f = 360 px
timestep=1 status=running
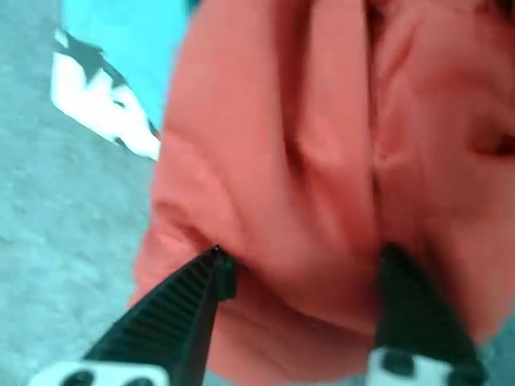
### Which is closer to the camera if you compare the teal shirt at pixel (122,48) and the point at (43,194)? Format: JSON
{"answer": "teal shirt at pixel (122,48)"}

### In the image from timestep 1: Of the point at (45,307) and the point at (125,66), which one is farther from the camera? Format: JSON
{"answer": "point at (45,307)"}

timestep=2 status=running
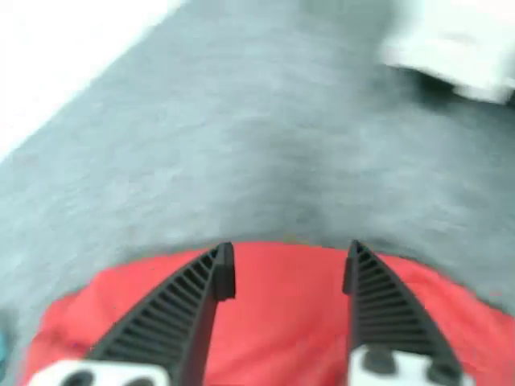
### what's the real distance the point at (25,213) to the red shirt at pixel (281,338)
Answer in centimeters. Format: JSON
{"answer_cm": 27.6}

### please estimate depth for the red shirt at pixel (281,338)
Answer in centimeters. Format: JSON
{"answer_cm": 26.7}

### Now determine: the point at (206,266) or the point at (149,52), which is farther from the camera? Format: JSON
{"answer": "point at (149,52)"}

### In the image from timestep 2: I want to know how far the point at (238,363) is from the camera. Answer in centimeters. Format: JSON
{"answer_cm": 26.7}

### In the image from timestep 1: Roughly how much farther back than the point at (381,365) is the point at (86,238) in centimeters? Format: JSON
{"answer_cm": 8.9}

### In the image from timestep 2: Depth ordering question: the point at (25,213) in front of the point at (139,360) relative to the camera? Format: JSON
{"answer": false}

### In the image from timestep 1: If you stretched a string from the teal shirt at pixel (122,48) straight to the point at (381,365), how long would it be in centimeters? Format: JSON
{"answer_cm": 12.1}

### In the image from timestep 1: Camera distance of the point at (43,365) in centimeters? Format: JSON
{"answer_cm": 15.8}

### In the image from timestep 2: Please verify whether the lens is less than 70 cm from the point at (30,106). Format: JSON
{"answer": true}

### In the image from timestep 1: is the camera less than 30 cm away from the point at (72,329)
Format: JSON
{"answer": true}

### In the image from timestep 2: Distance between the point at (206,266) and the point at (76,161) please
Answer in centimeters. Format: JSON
{"answer_cm": 30.3}

